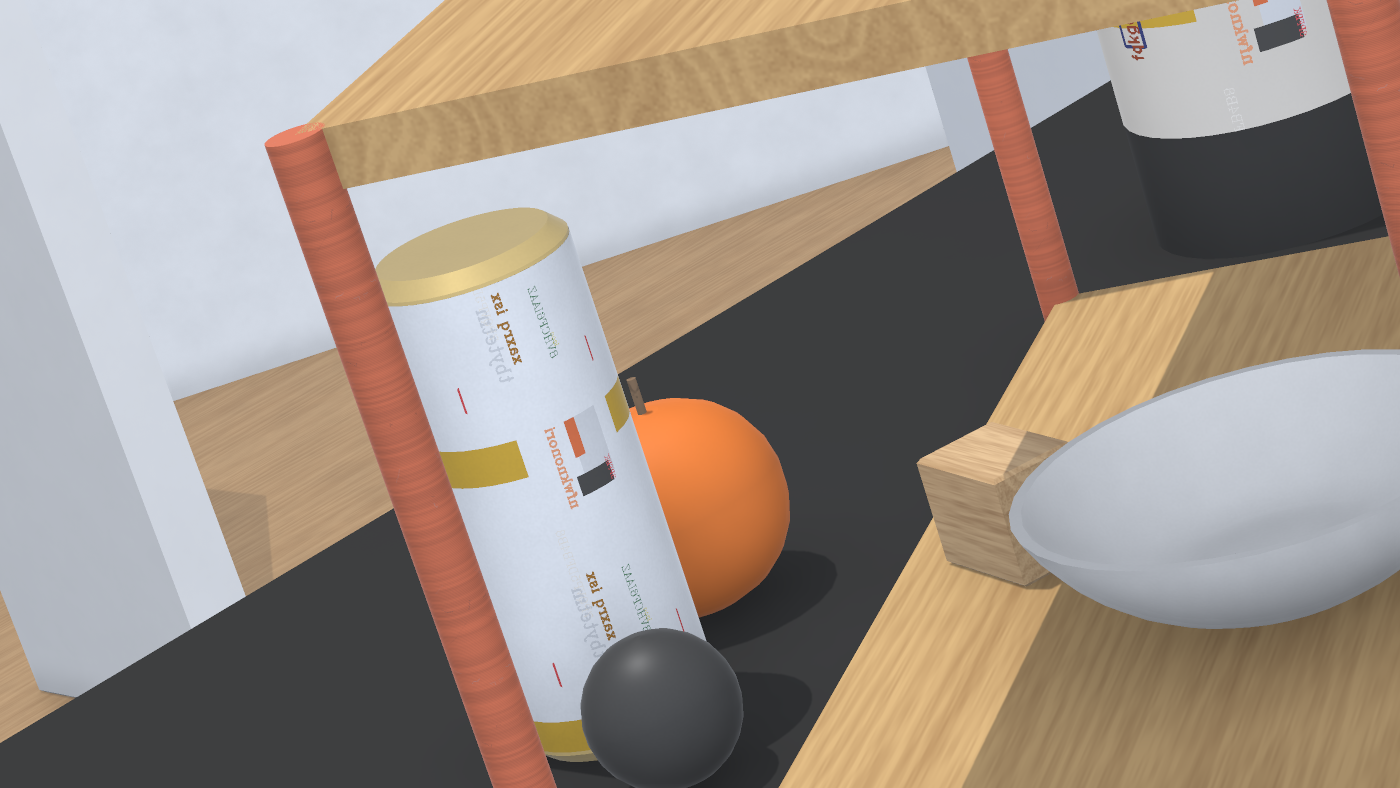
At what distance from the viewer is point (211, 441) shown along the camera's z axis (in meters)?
4.34

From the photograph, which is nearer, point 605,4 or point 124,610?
point 605,4

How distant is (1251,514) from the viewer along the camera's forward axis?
39.09 inches

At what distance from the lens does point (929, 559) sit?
1041 mm

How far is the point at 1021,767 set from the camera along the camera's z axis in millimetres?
909

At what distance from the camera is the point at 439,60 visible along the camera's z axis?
31.16 inches

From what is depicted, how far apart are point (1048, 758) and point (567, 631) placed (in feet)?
0.48

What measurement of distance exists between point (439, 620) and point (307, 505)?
3263 mm

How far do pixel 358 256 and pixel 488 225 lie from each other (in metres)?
0.23

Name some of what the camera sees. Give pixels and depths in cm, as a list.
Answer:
- bowl [1230, 495]: 99.8 cm

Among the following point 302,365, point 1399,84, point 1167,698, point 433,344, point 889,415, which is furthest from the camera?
point 302,365

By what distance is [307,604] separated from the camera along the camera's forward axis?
3.908 ft

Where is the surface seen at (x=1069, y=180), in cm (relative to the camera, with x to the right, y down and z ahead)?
(12.4, -7.2, 135.2)

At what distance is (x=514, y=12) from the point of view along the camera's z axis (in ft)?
2.66

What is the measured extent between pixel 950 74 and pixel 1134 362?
163.2 cm

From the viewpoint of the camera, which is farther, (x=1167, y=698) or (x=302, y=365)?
(x=302, y=365)

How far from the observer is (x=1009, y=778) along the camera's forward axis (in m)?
0.91

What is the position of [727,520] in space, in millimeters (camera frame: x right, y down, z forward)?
(7, 33, 1058)
